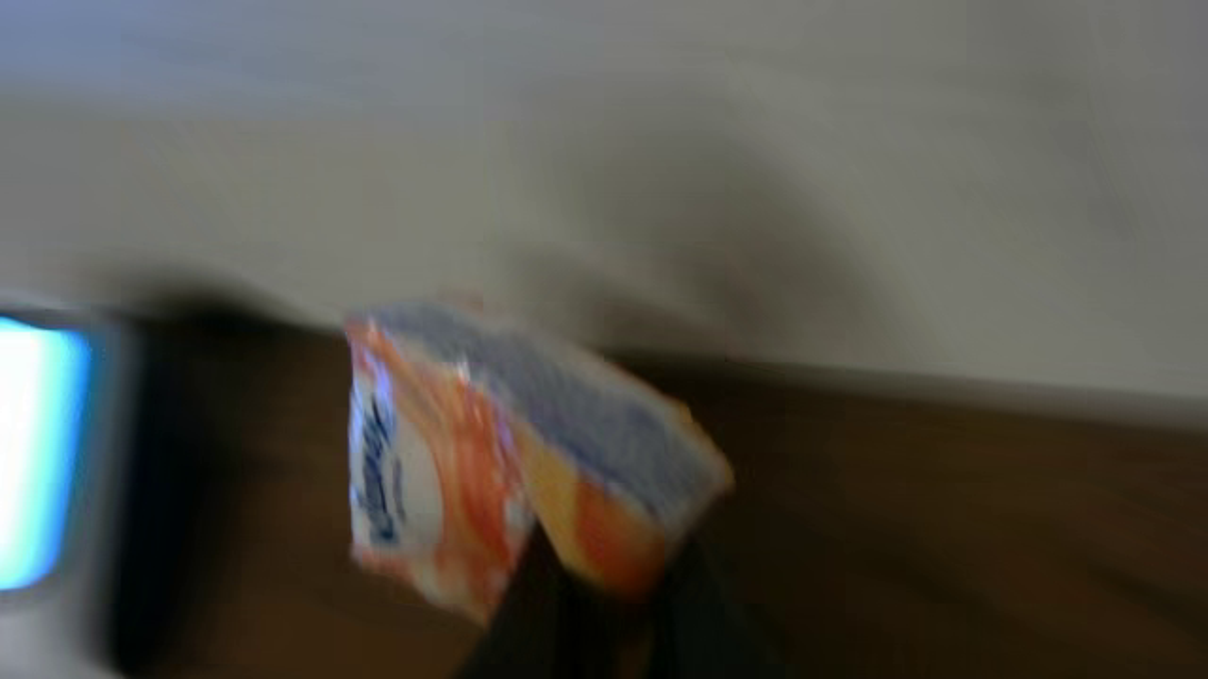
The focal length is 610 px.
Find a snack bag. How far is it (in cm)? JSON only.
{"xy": [510, 434], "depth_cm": 8.8}
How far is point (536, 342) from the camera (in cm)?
10.3
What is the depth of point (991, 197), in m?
0.18
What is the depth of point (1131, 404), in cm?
29.4
